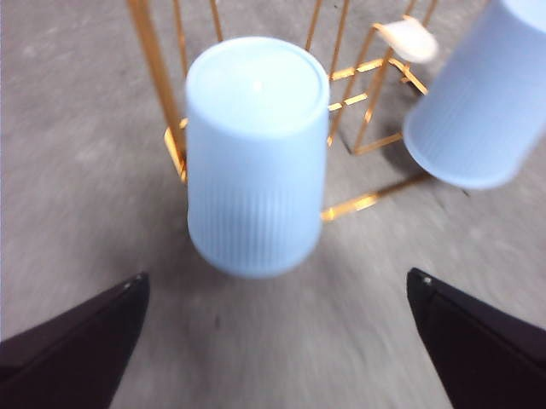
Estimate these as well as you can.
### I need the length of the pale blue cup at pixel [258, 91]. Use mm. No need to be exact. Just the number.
127

